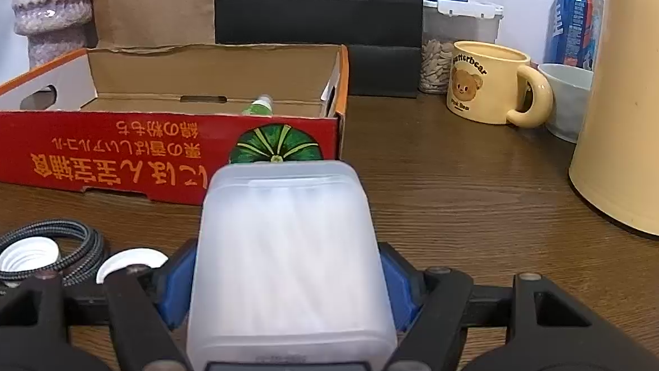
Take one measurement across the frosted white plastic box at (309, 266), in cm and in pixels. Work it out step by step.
Real span ≈ 4.7 cm
Edges: (194, 269), (382, 265)
Span in pixels = sqrt((382 - 194)^2 + (269 - 265)^2) = 188 px
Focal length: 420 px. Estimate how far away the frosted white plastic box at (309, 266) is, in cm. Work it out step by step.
Depth = focal length * real span / span in pixels = 420 * 4.7 / 188 = 10.5 cm
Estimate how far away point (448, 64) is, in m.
0.505
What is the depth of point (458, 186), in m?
0.313
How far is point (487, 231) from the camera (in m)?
0.258
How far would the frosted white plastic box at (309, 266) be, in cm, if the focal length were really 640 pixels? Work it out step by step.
Depth = focal length * real span / span in pixels = 640 * 4.7 / 188 = 16.0 cm
